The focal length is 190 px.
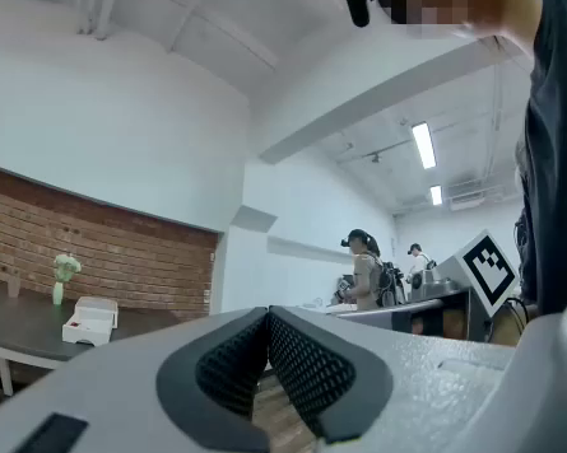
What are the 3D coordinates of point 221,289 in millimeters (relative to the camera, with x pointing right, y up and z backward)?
(-490, -510, -1463)

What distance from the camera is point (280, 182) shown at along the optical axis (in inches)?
86.08

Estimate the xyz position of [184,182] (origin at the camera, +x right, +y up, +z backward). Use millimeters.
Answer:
(-787, 340, -1378)

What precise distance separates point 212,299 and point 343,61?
222.7 centimetres

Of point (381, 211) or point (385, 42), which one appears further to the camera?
point (381, 211)

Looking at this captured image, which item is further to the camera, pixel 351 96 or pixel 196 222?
pixel 196 222

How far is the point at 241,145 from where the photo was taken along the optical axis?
1849mm

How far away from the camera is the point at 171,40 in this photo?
47.28 inches

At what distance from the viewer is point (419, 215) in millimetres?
4987

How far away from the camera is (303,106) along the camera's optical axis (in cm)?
140.1

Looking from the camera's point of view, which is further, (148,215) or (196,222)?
(196,222)

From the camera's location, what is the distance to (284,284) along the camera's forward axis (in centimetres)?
219.8

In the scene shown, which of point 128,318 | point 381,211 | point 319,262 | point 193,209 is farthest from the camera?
point 381,211

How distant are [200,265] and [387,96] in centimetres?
191.6

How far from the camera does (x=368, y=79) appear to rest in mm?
1016

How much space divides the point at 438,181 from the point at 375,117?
9.206ft

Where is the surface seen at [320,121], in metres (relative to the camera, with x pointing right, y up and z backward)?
(0.288, 0.787, -1.312)

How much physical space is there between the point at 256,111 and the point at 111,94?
4.710 ft

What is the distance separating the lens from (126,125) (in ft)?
3.487

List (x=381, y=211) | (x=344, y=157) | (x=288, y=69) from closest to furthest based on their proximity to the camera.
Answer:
1. (x=288, y=69)
2. (x=344, y=157)
3. (x=381, y=211)

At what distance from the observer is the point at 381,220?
469.3 centimetres

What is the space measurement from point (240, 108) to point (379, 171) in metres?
2.923

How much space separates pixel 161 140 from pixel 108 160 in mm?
438
